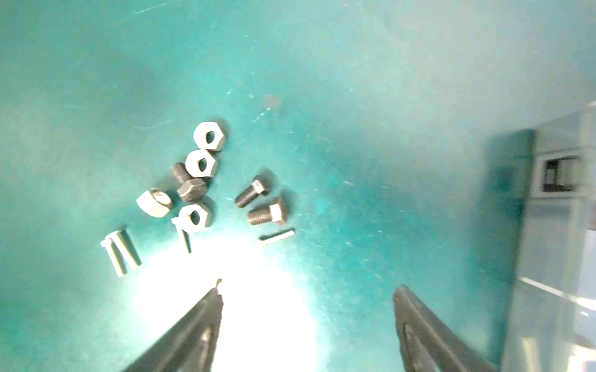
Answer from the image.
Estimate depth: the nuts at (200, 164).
20.9 cm.
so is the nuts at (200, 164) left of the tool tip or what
Yes.
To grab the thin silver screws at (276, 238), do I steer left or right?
Left.
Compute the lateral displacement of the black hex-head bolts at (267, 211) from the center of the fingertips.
3.2 cm to the left.
